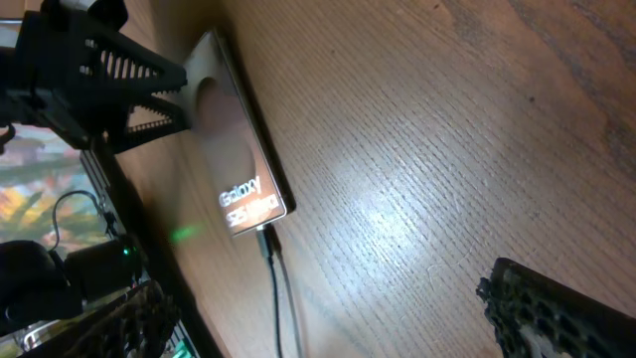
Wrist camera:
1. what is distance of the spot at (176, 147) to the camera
Depth: 13.1 inches.
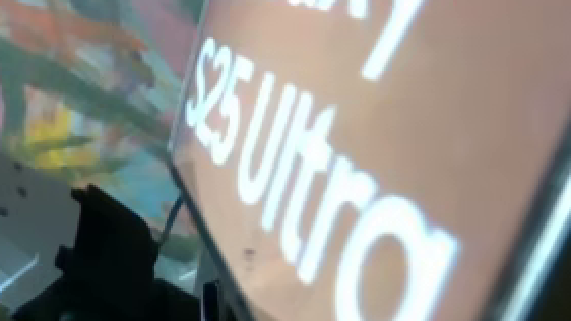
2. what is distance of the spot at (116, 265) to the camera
Depth: 14.3 inches.
